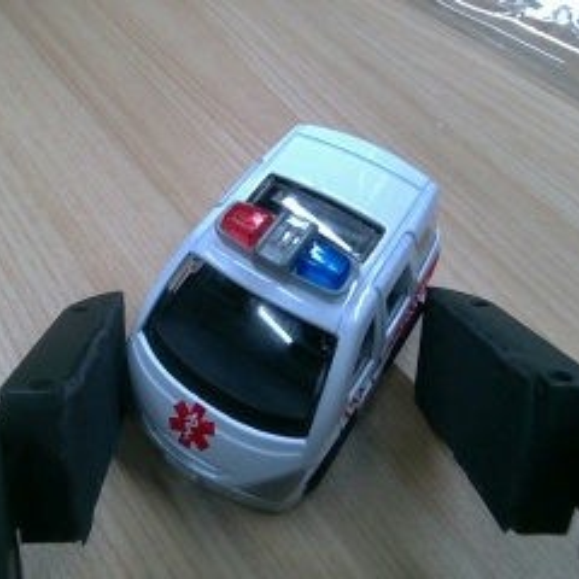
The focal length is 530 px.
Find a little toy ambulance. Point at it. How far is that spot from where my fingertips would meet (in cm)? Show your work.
Where the fingertips would meet: at (272, 319), depth ≈ 11.2 cm
Little toy ambulance: at (295, 314), depth ≈ 7.3 cm
Forward = object depth - fingertip depth = 7.3 - 11.2 = -3.9 cm
Right of the fingertips ≈ 0.0 cm
Down from the fingertips ≈ -0.3 cm
Straight-line distance = √(forward² + right² + down²) = √((-3.9)² + 0.0² + (-0.3)²) = 3.9 cm
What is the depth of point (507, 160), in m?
0.139
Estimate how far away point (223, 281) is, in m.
0.079
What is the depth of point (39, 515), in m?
0.066
